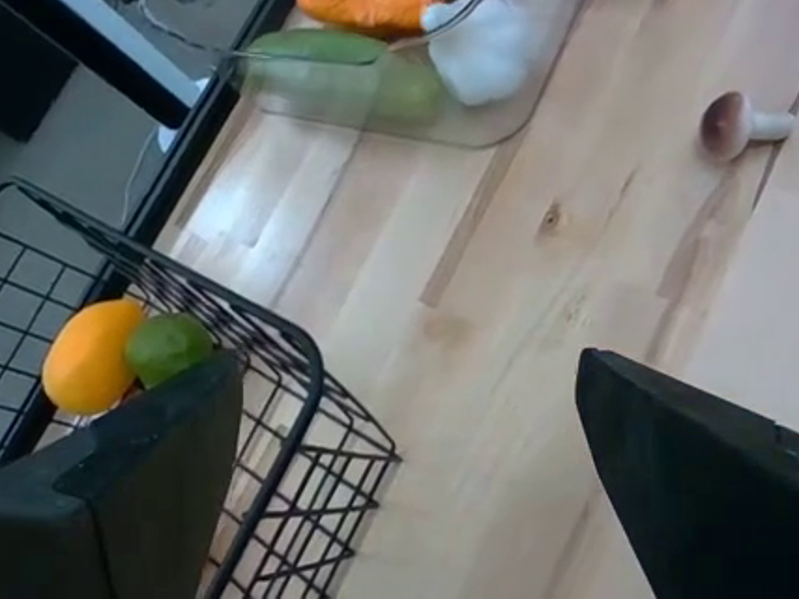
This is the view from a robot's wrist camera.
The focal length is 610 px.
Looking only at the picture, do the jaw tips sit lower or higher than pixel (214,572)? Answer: Higher
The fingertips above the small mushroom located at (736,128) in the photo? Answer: No
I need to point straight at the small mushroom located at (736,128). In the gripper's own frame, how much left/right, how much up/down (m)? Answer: Right 0.156 m, up 0.023 m
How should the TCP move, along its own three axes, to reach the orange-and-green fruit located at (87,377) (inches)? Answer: Left 7.0 in, down 5.3 in, forward 9.1 in
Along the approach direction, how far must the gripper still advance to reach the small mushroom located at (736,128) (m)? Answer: 0.173 m
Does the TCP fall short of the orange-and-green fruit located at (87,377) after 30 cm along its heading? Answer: No
